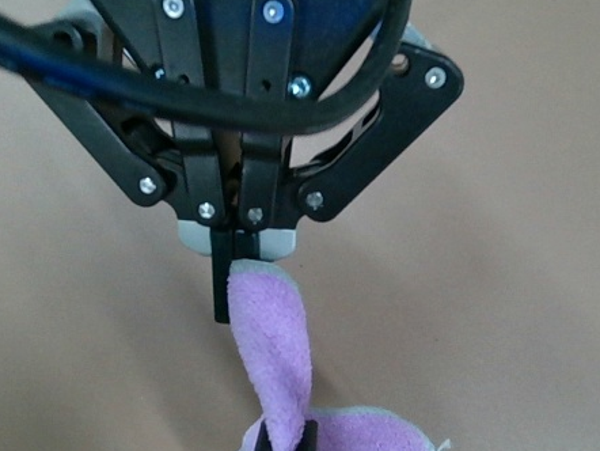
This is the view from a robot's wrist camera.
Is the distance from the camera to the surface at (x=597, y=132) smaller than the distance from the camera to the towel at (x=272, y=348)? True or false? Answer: False
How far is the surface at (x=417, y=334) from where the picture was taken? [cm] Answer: About 39.0 centimetres
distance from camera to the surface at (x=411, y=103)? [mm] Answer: About 151 millimetres
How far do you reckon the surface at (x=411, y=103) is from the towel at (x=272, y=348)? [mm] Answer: About 85 millimetres
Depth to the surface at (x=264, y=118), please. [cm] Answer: About 11.3 centimetres
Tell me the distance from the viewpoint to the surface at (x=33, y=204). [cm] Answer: About 46.2 centimetres
